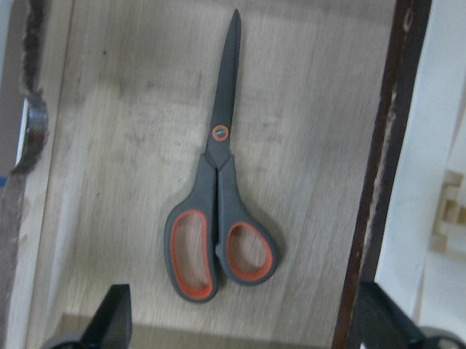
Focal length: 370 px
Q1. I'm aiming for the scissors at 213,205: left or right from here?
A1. left

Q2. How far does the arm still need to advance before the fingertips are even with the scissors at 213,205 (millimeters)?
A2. 100 millimeters

